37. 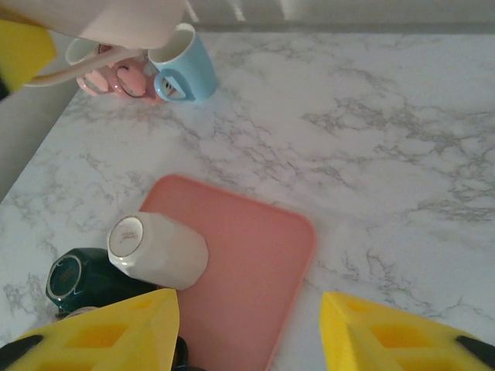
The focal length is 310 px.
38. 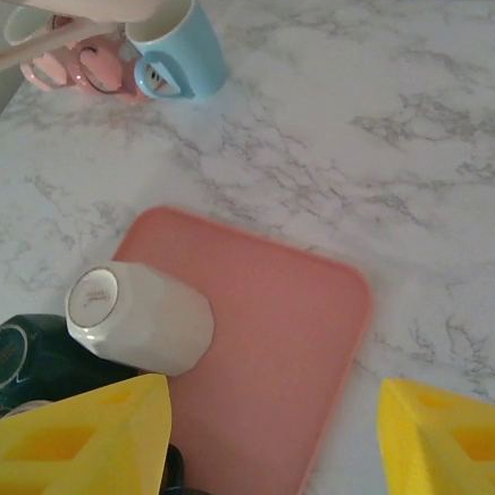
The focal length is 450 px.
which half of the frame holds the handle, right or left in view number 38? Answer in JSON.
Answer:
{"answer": "left"}
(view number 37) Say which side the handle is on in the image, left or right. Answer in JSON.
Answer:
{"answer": "left"}
